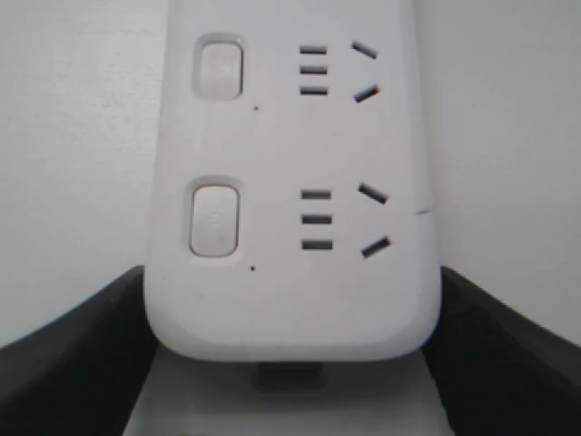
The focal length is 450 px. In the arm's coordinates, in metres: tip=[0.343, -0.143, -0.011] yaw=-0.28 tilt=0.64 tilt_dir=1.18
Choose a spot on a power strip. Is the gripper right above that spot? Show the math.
Power strip: pixel (293, 241)
Where the gripper would land: (294, 317)
Gap right in the image ~ -0.002 m
Gap up in the image ~ 0.017 m
Image right, in the arm's axes = (cos(yaw), sin(yaw)) = (cos(-0.28), sin(-0.28)) = (0.961, -0.276)
Image up, in the arm's axes = (-sin(yaw), cos(yaw)) = (0.276, 0.961)
Move = gap right * image right + gap up * image up = -0.002 * (0.961, -0.276) + 0.017 * (0.276, 0.961) = (0.003, 0.017) m
New position = tip + move = (0.343, -0.143) + (0.003, 0.017) = (0.346, -0.126) m
Length of the move = sqrt(0.003**2 + 0.017**2) = 0.017 m
Lined up (within 0.02 m)? 0.017 < 0.02, so yes
